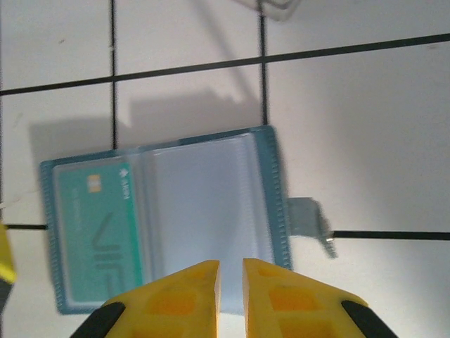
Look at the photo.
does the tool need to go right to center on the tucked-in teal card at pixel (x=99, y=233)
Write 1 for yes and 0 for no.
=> 0
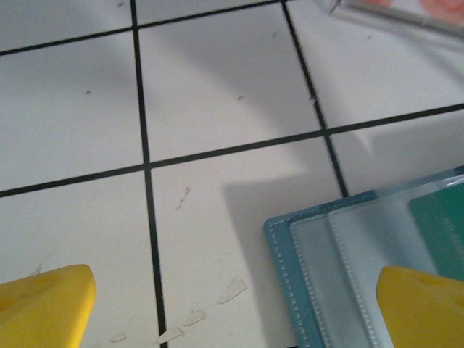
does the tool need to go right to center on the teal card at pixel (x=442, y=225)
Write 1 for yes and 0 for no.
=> 1
